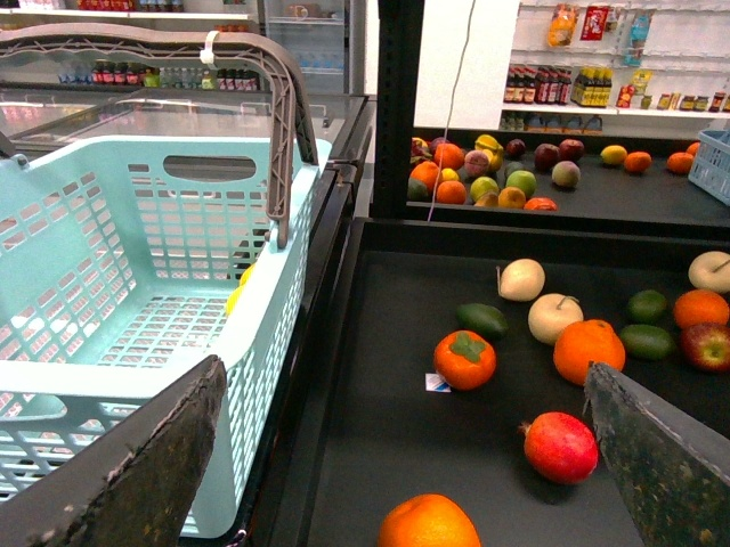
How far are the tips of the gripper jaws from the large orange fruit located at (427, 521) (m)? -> Approximately 0.367 m.
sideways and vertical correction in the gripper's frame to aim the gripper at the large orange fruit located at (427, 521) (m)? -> 0.048 m to the right, 0.323 m down.
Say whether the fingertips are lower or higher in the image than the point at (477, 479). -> Higher.
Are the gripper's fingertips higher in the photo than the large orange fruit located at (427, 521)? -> Yes.
